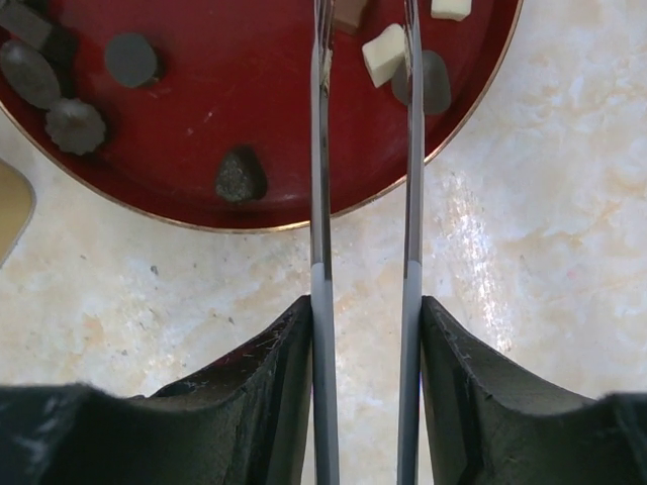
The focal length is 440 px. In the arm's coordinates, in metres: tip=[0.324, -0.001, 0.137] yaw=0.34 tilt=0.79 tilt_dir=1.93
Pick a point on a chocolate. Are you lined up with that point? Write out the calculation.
Chocolate: pixel (41, 85)
Where the gripper would land, going straight down: (374, 263)
Gap right in the picture ≈ -0.180 m
Gap up in the picture ≈ 0.099 m
Picture right, in the arm's axes = (cos(yaw), sin(yaw)) = (cos(0.34), sin(0.34)) = (0.943, 0.333)
Picture up, in the arm's axes = (-sin(yaw), cos(yaw)) = (-0.333, 0.943)
Move = gap right * picture right + gap up * picture up = -0.180 * (0.943, 0.333) + 0.099 * (-0.333, 0.943) = (-0.203, 0.033) m
Goal = tip + move = (0.324, -0.001) + (-0.203, 0.033) = (0.121, 0.032) m
Length of the move = sqrt((-0.203)^2 + 0.033^2) = 0.206 m
Lined up (within 0.02 m)? 0.206 >= 0.02, so no
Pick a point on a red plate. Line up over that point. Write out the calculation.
Red plate: pixel (226, 101)
Where the gripper would land, going straight down: (374, 263)
Gap right in the picture ≈ -0.086 m
Gap up in the picture ≈ 0.094 m
Picture right, in the arm's axes = (cos(yaw), sin(yaw)) = (cos(0.34), sin(0.34)) = (0.943, 0.333)
Picture up, in the arm's axes = (-sin(yaw), cos(yaw)) = (-0.333, 0.943)
Move = gap right * picture right + gap up * picture up = -0.086 * (0.943, 0.333) + 0.094 * (-0.333, 0.943) = (-0.112, 0.060) m
Goal = tip + move = (0.324, -0.001) + (-0.112, 0.060) = (0.212, 0.059) m
Length of the move = sqrt((-0.112)^2 + 0.060^2) = 0.127 m
Lined up already (within 0.02 m)? 0.127 >= 0.02, so no
